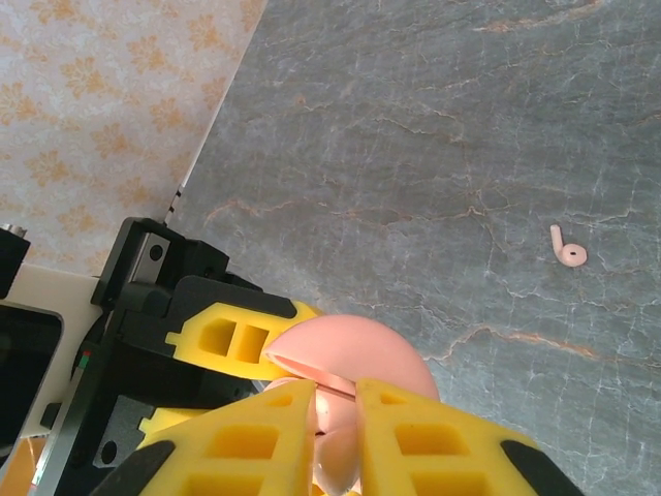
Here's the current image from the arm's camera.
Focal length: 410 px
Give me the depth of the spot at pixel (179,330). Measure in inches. 4.9 in
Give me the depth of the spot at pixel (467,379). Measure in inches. 12.1 in
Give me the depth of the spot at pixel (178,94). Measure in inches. 25.7 in
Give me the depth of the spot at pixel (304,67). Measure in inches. 19.9 in
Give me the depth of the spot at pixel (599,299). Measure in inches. 10.3 in
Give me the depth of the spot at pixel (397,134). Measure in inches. 15.5 in
